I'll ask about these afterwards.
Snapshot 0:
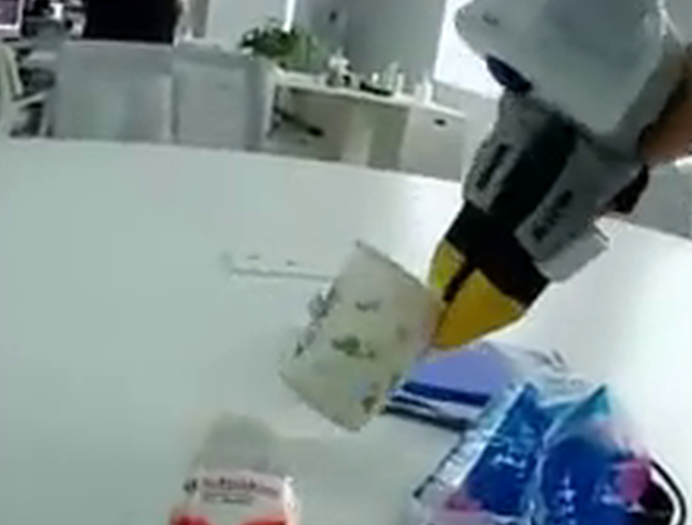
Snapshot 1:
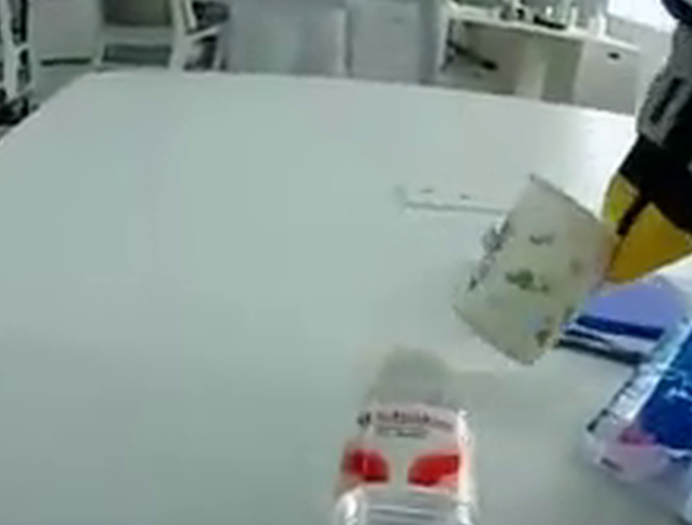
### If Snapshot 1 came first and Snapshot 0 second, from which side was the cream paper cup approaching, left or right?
Right.

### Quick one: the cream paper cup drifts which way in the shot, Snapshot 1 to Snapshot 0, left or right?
Left.

